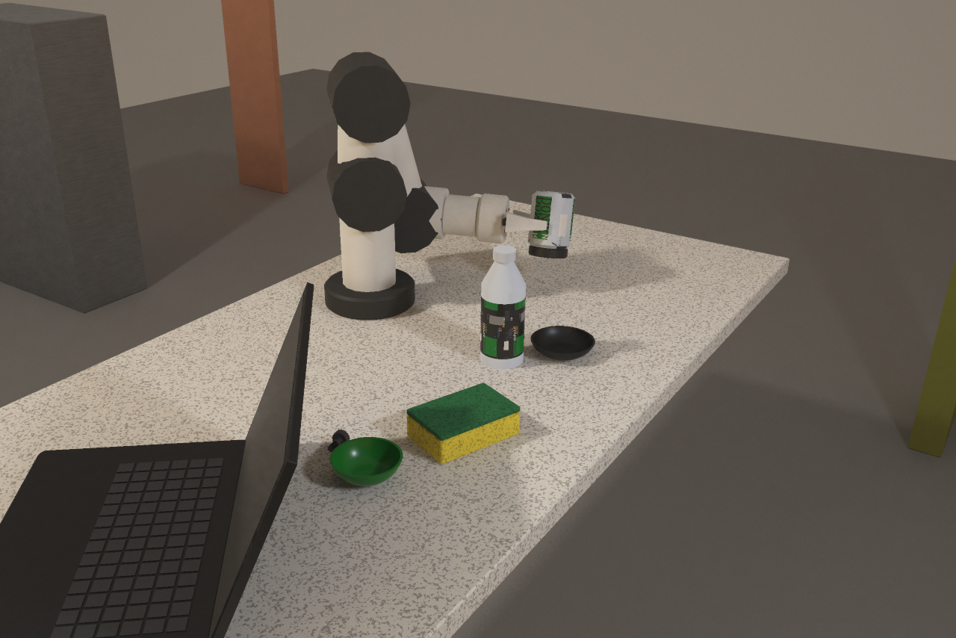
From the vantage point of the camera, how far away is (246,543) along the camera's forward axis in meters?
0.733

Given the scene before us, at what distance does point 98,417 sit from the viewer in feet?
3.655

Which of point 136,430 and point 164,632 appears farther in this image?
point 136,430

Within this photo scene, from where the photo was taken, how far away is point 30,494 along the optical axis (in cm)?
95.4

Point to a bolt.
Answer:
(338, 439)

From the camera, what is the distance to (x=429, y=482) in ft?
3.287

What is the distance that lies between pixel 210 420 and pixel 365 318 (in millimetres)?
326

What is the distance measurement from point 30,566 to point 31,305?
2466mm

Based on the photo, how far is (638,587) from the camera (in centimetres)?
185.7

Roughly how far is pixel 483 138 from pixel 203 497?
4.412 meters

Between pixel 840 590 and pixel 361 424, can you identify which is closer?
pixel 361 424

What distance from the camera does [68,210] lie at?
112.75 inches

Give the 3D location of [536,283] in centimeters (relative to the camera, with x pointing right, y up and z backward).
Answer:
(9.7, 5.8, -151.1)

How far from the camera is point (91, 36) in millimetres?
2787

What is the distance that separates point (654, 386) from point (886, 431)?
1.486m

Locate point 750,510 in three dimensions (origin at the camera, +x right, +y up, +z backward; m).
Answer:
(0.621, -0.437, -2.093)

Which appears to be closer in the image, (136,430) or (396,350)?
(136,430)

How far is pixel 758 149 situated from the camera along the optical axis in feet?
16.509

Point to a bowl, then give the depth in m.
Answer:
[562,342], 1.305 m
